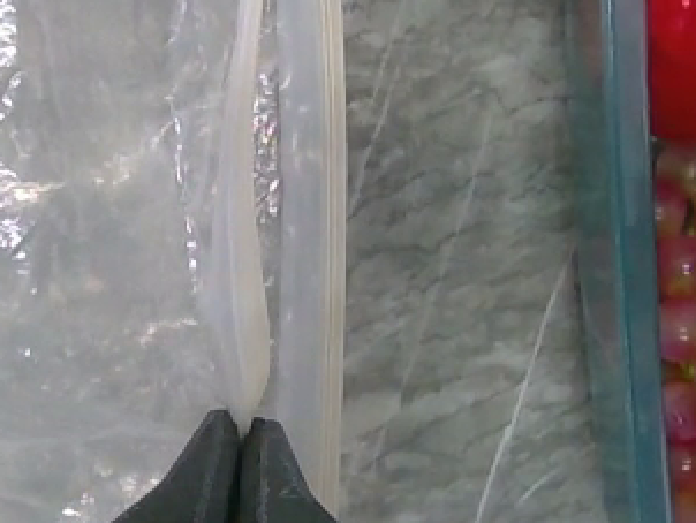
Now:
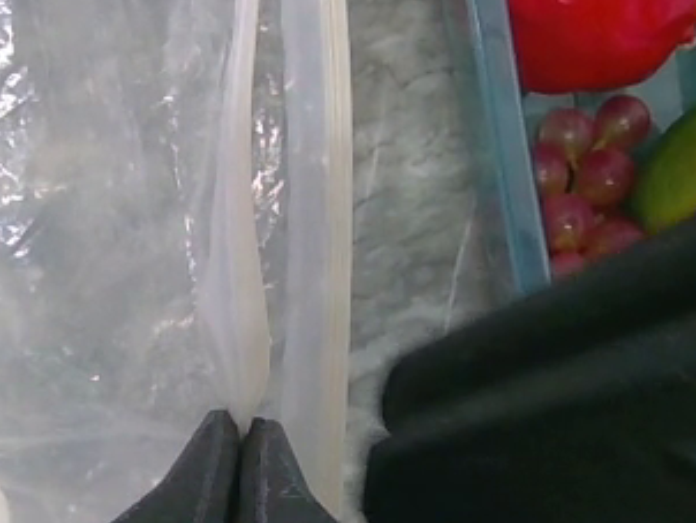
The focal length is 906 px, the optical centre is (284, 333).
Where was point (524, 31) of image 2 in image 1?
[662, 72]
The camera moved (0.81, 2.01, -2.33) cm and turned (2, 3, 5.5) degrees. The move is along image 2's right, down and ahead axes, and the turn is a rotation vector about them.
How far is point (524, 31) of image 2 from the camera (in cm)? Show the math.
Same point in image 1: (662, 72)
Lens distortion: small
Without the rotation = (662, 72) rotated by (-2, -3, -5.5) degrees = (580, 79)
Shift in x = 580 - 524 = 56 px
Pixels from centre = 580 - 284 = 296 px
Depth = (focal length · move right - pixels from centre · move ahead) / shift = (906 · 0.81 - 296 · (-2.33)) / 56 = (733.86 - (-689.68)) / 56 = 1423.54 / 56 = 25.4 cm
